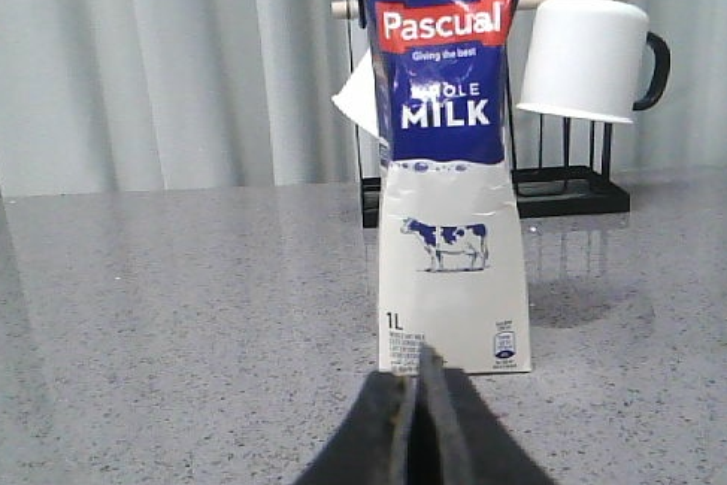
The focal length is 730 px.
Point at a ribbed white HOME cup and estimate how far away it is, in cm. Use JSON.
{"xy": [588, 42], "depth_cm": 54.4}
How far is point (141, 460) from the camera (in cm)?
30.2
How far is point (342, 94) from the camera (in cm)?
57.8
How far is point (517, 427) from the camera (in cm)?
31.1
